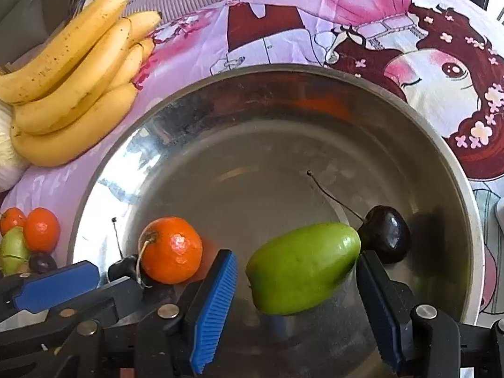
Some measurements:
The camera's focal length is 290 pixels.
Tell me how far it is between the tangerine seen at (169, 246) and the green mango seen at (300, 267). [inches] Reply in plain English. The distance is about 2.7 inches.
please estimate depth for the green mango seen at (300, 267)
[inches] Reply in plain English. 4.6 inches or so.
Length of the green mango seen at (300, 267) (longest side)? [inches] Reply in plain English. Around 2.0 inches long.
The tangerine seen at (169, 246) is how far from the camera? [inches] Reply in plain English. Depth: 5.4 inches.
